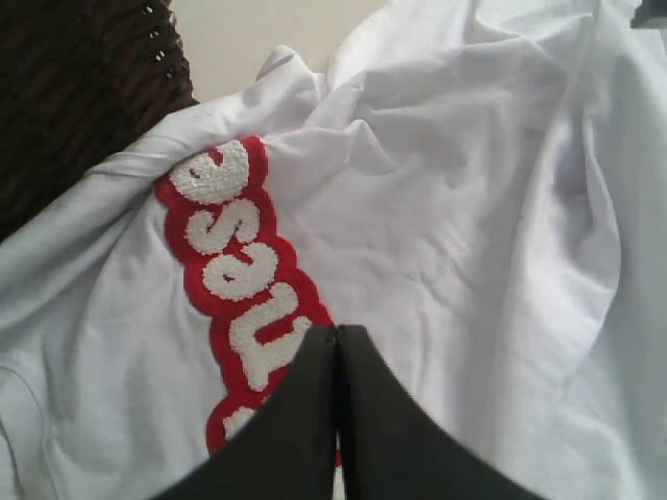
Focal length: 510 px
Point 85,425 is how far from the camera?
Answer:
0.239 metres
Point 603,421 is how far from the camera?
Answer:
0.252 metres
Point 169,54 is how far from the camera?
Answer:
0.318 metres
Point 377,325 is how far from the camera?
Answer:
0.273 metres
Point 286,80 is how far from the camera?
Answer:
0.318 metres
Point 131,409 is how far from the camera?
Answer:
0.246 metres
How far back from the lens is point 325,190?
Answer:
0.309 metres
